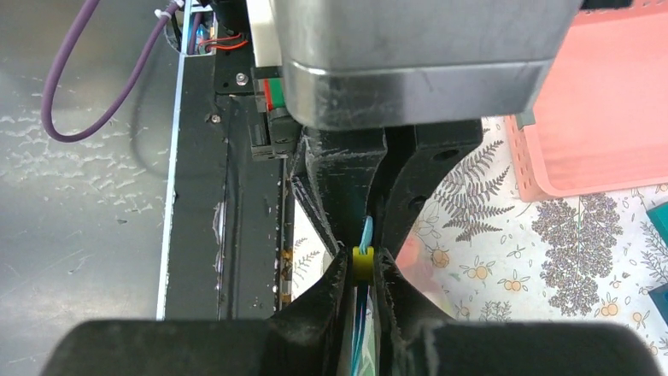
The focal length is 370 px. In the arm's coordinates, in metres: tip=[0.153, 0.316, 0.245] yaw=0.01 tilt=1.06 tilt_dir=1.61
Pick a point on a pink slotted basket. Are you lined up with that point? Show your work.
Pink slotted basket: at (624, 132)
Spot straight below the gripper: (380, 270)
Offset right in the picture ≈ 0.263 m
Offset up in the picture ≈ 0.142 m
Picture right, in the arm's axes = (cos(yaw), sin(yaw)) = (cos(0.01), sin(0.01)) = (1.000, 0.010)
Picture up, in the arm's axes = (-sin(yaw), cos(yaw)) = (-0.010, 1.000)
Move = offset right * picture right + offset up * picture up = 0.263 * (1.000, 0.010) + 0.142 * (-0.010, 1.000) = (0.262, 0.145) m
Goal = tip + move = (0.153, 0.316) + (0.262, 0.145) = (0.415, 0.461) m
Length of the move = sqrt(0.262^2 + 0.145^2) = 0.299 m
Lined up (within 0.02 m)? 0.299 >= 0.02, so no
